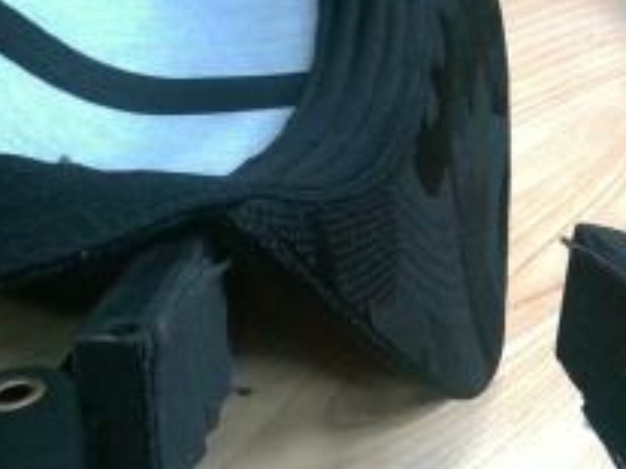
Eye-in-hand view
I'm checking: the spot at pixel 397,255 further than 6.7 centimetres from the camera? yes
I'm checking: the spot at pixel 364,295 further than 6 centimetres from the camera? yes
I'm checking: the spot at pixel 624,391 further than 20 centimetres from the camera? no
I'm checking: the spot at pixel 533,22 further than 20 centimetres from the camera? yes
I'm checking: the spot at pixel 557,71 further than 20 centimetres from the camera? yes
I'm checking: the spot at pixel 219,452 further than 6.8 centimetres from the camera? yes
